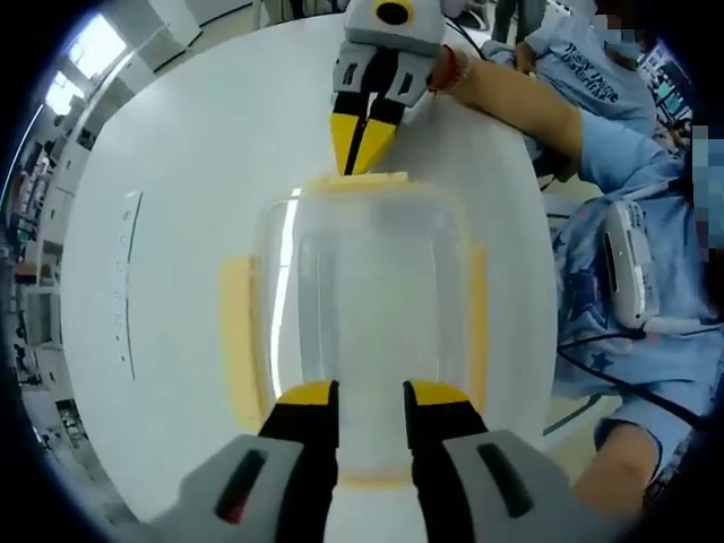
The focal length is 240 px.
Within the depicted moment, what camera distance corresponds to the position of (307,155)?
23.0 centimetres

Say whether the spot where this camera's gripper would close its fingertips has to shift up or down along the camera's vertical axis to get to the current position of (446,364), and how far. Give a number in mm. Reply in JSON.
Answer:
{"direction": "down", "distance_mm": 35}

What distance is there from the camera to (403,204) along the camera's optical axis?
21.9 centimetres

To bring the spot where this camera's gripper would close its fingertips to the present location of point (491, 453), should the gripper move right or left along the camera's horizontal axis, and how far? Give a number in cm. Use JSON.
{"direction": "right", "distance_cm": 3.7}

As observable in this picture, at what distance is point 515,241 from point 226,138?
1.214 ft

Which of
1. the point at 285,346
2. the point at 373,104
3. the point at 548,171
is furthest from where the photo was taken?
the point at 548,171

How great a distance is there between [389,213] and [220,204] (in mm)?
190

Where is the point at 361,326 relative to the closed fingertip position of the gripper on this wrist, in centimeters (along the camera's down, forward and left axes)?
(-0.2, 8.0, 0.4)

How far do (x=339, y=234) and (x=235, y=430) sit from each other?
243 millimetres

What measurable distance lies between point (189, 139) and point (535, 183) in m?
0.484

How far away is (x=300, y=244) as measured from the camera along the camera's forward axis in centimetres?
21.6

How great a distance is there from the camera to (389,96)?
142 mm

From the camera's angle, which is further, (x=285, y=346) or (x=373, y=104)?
(x=285, y=346)

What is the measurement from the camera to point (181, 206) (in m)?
0.230

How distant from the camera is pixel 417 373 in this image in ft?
0.644

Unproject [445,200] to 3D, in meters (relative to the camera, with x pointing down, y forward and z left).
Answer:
(-0.068, 0.218, -0.074)

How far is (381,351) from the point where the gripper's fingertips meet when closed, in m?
0.080

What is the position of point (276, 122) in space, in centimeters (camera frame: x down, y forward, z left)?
(-18.3, 24.0, 11.4)

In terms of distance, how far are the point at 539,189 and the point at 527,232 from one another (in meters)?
0.065

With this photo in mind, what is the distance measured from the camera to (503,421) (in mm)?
184

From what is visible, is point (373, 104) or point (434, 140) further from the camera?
point (434, 140)

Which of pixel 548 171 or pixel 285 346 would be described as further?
pixel 548 171

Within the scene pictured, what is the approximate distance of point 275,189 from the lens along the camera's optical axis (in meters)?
0.226

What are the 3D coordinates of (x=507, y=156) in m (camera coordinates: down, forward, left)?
(-0.134, 0.225, -0.164)

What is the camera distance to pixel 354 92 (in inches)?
5.56

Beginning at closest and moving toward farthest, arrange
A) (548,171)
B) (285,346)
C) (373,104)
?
(373,104) → (285,346) → (548,171)

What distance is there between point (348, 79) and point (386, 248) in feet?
0.491
